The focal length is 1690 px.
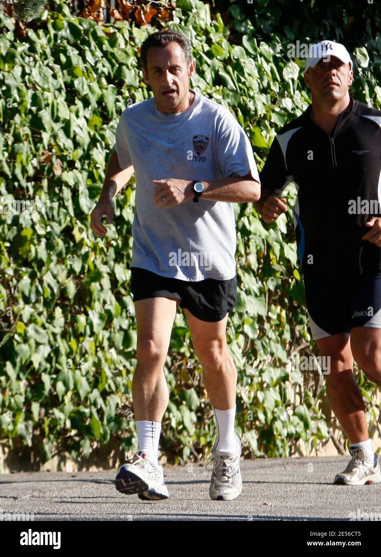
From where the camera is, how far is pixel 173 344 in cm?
1047

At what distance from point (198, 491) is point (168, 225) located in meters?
1.57

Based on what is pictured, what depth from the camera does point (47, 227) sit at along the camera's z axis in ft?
30.6

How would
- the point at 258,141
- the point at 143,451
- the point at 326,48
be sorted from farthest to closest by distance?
the point at 258,141
the point at 326,48
the point at 143,451

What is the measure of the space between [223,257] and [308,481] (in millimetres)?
2085

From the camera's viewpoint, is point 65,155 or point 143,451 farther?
point 65,155

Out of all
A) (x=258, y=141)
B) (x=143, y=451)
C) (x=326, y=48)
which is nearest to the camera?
(x=143, y=451)

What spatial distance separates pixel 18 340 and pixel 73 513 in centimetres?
238

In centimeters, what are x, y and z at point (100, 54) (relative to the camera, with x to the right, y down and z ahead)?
(-53, -132, 995)

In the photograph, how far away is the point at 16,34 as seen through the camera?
9555mm

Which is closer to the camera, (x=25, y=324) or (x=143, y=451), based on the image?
(x=143, y=451)

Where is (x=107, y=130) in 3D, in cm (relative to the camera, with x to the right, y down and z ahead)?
(-48, -87, 989)

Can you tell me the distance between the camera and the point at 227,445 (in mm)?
7937

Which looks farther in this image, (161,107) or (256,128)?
(256,128)

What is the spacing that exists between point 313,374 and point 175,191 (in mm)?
5628

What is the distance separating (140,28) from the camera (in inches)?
419

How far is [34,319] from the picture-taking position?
9289 mm

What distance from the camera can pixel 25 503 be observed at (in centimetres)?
755

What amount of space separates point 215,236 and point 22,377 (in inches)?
75.9

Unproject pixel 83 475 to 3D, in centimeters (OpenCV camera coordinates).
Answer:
(-62, 114, 977)

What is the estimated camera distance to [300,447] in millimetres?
12273

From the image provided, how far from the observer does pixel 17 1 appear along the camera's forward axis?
300 inches

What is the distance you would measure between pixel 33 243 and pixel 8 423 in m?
0.99
